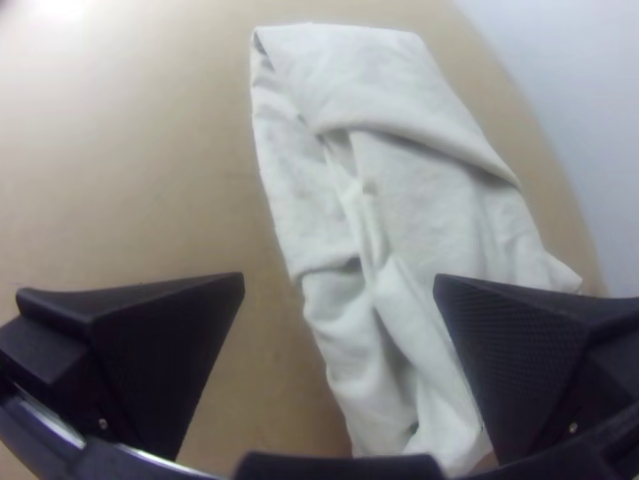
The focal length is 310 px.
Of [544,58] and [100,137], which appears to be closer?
[100,137]

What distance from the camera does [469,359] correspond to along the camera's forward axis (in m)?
0.080

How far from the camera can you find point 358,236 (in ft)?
0.411

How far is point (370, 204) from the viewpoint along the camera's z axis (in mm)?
127

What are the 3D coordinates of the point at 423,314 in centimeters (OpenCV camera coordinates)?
(4.1, 3.0, 11.4)

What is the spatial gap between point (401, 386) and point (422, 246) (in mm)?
59

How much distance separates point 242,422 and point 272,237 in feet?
0.331

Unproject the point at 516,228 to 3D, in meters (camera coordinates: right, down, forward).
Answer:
(0.102, -0.003, 0.135)

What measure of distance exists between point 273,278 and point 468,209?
0.102m

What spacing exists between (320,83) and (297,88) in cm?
1.3

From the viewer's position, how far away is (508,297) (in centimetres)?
6.2

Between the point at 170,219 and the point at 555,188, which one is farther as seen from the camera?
the point at 555,188

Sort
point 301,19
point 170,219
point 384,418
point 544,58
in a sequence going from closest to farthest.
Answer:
point 384,418 → point 170,219 → point 301,19 → point 544,58

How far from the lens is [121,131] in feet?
0.478

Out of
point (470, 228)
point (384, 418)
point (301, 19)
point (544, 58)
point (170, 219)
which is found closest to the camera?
point (384, 418)

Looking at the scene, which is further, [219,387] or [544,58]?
[544,58]

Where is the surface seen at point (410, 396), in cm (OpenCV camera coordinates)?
(3.5, 6.5, 10.9)

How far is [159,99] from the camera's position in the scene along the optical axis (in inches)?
6.17

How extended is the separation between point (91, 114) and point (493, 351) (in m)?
0.230

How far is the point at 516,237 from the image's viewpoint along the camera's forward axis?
0.436 ft

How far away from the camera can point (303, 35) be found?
0.149 m

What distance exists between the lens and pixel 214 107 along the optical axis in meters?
0.167
